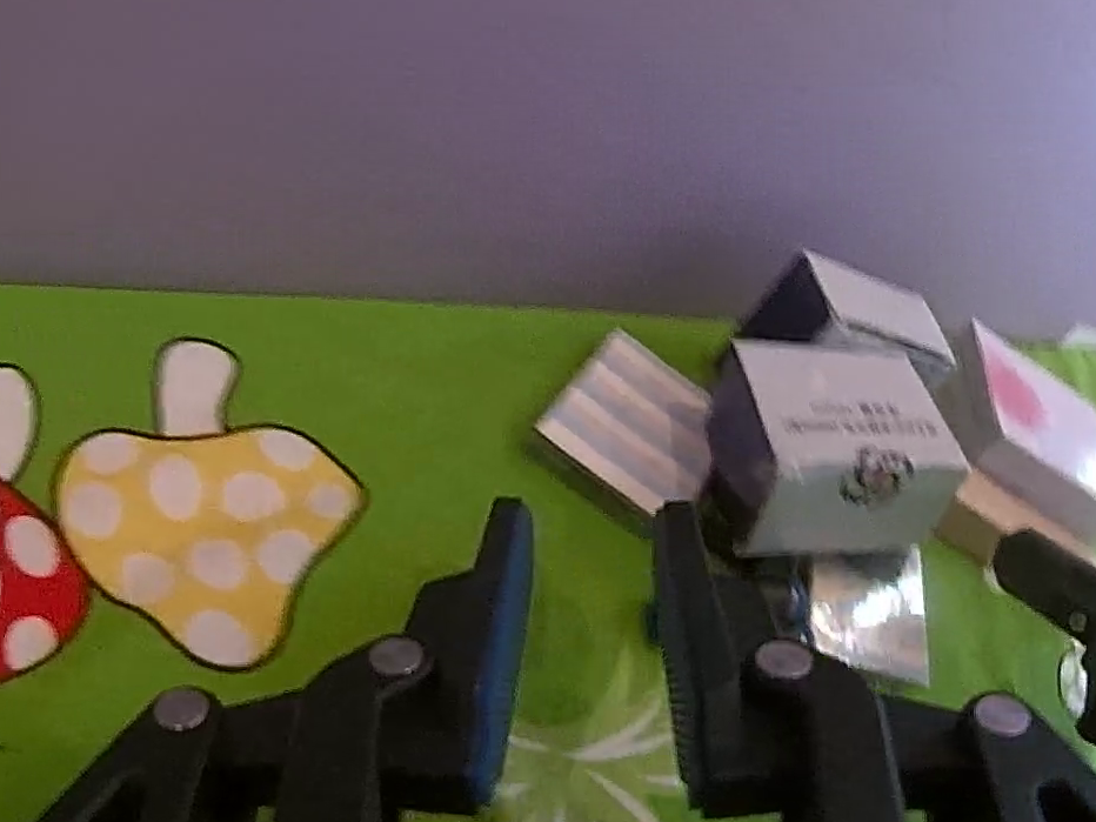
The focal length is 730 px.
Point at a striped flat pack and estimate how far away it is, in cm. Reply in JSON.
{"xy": [626, 421], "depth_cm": 17.7}
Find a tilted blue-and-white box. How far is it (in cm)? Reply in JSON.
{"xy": [842, 468], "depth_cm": 14.5}
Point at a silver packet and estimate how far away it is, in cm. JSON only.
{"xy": [867, 608], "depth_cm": 16.7}
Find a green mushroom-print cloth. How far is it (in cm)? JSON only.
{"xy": [374, 373], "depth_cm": 16.3}
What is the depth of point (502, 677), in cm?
8.1
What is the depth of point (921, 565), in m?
0.20
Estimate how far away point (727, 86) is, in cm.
16.6
